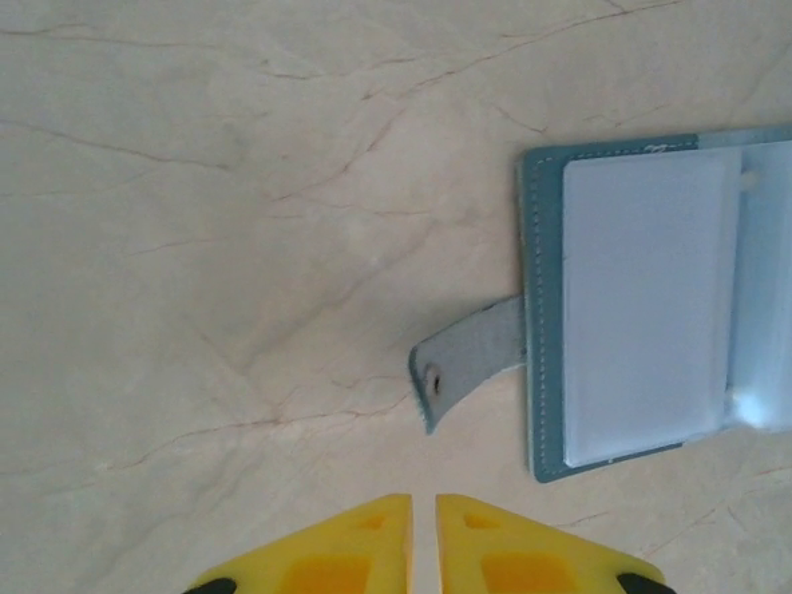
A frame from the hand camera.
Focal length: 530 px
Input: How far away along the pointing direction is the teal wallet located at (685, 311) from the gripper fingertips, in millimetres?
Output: 79
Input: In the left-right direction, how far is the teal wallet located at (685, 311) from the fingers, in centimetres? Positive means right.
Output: +8.2
